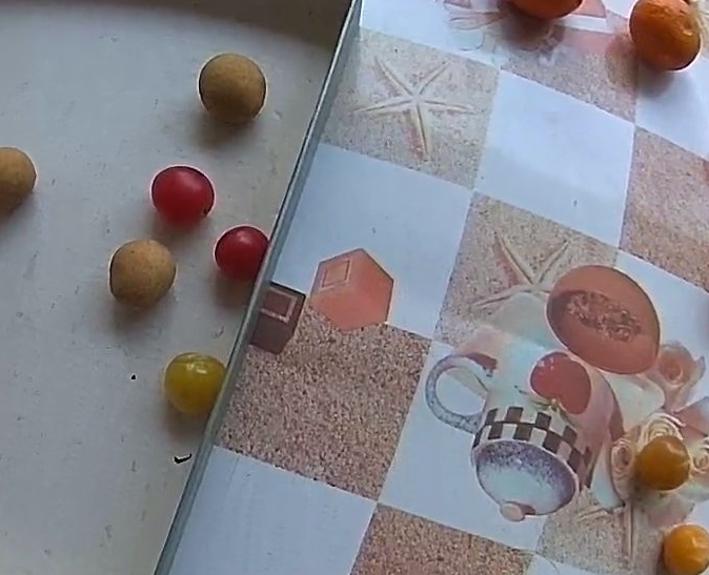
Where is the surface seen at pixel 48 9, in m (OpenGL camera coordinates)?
(-0.138, 0.142, -0.270)

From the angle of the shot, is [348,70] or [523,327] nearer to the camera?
[523,327]

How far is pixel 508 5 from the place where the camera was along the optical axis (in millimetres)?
285

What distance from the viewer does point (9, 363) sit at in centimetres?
22.7

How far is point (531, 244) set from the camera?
25.6 cm

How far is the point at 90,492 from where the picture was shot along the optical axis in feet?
0.72

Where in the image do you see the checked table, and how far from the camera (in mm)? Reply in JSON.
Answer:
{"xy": [550, 197], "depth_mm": 261}

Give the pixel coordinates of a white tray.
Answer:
(298, 134)

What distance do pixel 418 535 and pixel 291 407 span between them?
68 mm

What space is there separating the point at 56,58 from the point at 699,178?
0.30 metres

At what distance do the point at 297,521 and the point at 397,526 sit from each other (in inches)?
1.47

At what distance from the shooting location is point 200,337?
0.774 feet

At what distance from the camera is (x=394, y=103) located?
0.27 m

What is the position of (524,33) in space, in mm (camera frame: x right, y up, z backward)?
(83, 120, -281)

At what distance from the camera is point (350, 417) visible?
0.24 meters

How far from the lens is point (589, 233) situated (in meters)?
0.26

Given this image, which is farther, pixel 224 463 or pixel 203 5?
pixel 203 5

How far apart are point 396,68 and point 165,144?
10.3 cm

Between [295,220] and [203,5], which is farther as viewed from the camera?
[203,5]
